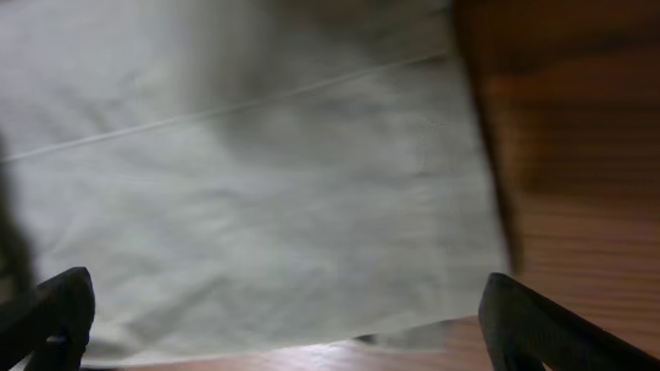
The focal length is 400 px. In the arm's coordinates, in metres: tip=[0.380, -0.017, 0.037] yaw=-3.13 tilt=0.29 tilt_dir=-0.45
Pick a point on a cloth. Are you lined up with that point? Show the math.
Cloth: at (212, 93)
Spot straight below the gripper: (324, 215)
Error right in the image ≈ -0.042 m
Error up in the image ≈ 0.041 m
Image right, in the arm's axes = (cos(yaw), sin(yaw)) = (cos(-3.13), sin(-3.13)) = (-1.000, -0.012)
Image up, in the arm's axes = (-sin(yaw), cos(yaw)) = (0.012, -1.000)
Move = error right * image right + error up * image up = -0.042 * (-1.000, -0.012) + 0.041 * (0.012, -1.000) = (0.042, -0.040) m
New position = tip + move = (0.380, -0.017) + (0.042, -0.040) = (0.422, -0.057) m
Distance to move = sqrt(0.042^2 + (-0.040)^2) = 0.058 m
Lined up (within 0.02 m)? 0.058 >= 0.02, so no
